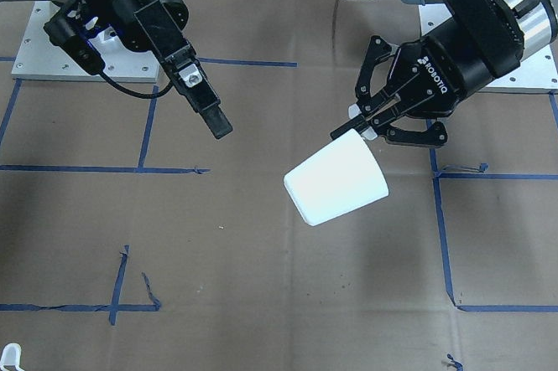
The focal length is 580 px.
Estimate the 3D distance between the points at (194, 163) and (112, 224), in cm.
16.3
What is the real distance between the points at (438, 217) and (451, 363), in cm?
23.9
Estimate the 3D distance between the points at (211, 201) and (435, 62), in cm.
49.3
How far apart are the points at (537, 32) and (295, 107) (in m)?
0.558
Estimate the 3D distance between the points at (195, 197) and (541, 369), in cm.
58.5
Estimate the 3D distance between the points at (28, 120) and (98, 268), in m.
0.323
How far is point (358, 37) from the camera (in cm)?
112.2
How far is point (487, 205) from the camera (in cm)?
96.0
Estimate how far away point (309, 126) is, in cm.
102.3
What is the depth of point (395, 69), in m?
0.568
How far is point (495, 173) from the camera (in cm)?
99.1
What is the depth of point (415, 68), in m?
0.560
